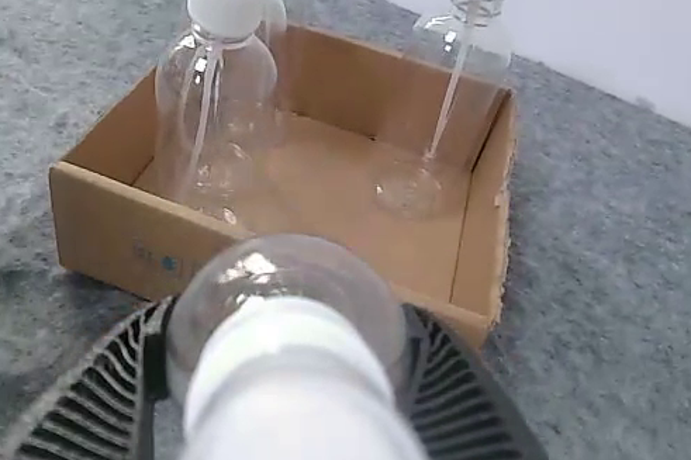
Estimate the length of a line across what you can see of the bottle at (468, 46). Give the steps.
True span ≈ 4.1 cm
Edge pixels: (414, 28), (510, 60)
Span in pixels = √((510 − 414)² + (60 − 28)²) = 101 px
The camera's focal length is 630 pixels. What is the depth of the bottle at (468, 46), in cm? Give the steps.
Depth = focal length × true span ÷ span in pixels = 630 × 4.1 ÷ 101 = 25.6 cm
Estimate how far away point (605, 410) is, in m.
0.245
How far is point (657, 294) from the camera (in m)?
0.297
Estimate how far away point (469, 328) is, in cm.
19.8
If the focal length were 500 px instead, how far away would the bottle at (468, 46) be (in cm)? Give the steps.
Depth = focal length × true span ÷ span in pixels = 500 × 4.1 ÷ 101 = 20.3 cm
